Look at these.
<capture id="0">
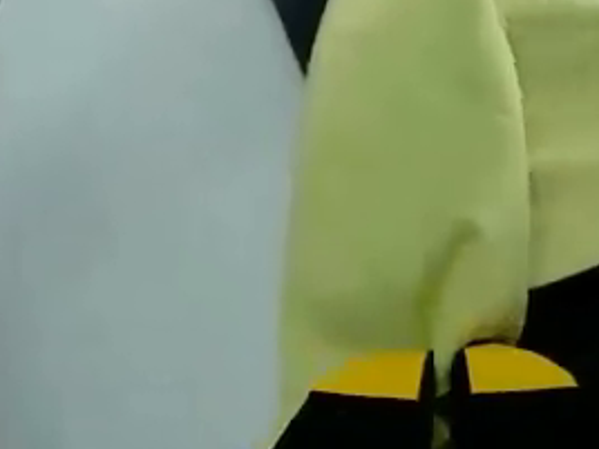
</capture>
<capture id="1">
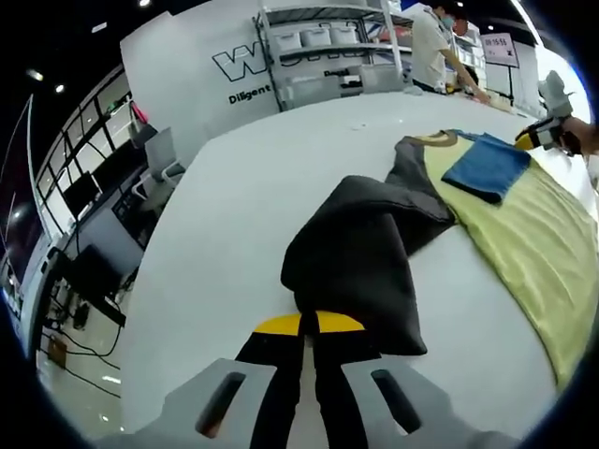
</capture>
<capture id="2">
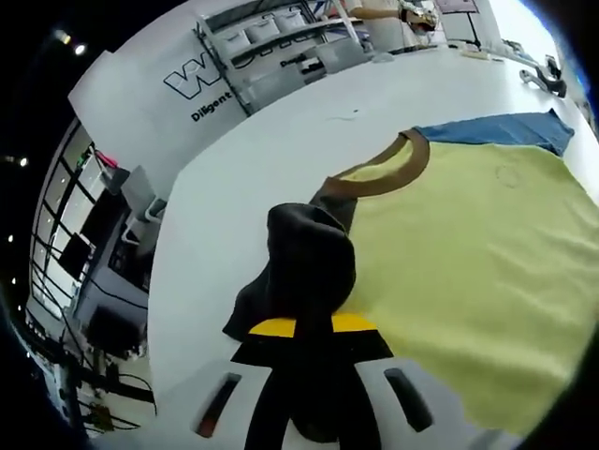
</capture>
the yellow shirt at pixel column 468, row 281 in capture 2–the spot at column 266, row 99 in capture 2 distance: 193.3 cm
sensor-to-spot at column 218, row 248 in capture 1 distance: 20.7 cm
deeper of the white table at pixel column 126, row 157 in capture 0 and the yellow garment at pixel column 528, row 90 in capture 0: the white table
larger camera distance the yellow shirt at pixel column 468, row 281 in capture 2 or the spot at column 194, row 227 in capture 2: the spot at column 194, row 227 in capture 2
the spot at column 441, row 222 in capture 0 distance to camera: 13.2 cm
